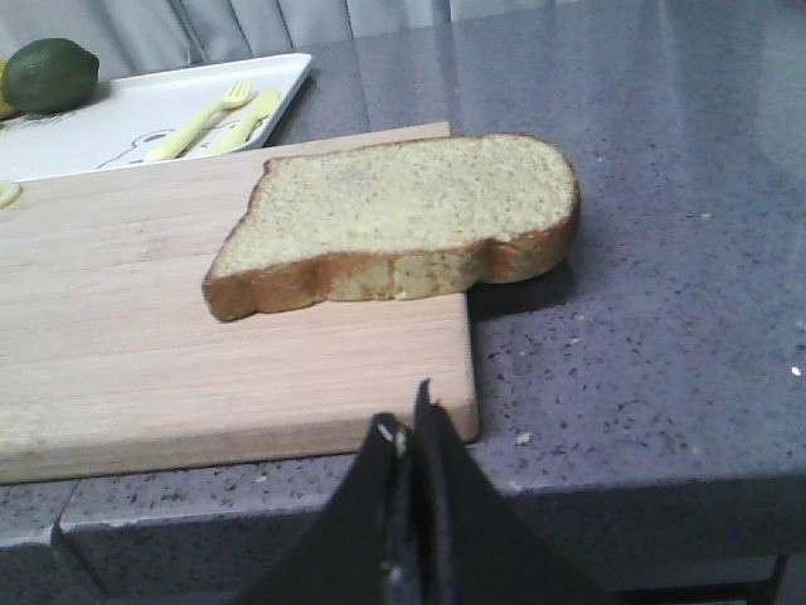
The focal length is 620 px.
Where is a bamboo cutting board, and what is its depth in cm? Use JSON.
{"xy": [124, 378], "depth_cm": 21.4}
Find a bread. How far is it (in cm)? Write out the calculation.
Pixel: (430, 217)
Edges: (226, 241), (580, 200)
Apparent size = sqrt((580 - 226)**2 + (241 - 200)**2) = 356 px
Real size ~ 14.0 cm
Distance from the camera = focal length * real size / apparent size = 620 * 14.0 / 356 = 24.4 cm
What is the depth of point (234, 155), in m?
0.386
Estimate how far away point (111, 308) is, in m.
0.256
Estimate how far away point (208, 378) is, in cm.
20.7
